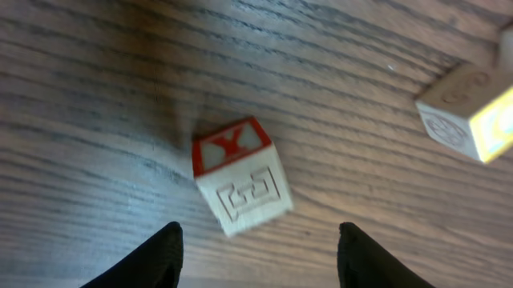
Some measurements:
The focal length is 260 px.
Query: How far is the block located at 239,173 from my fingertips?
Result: 1.0 inches.
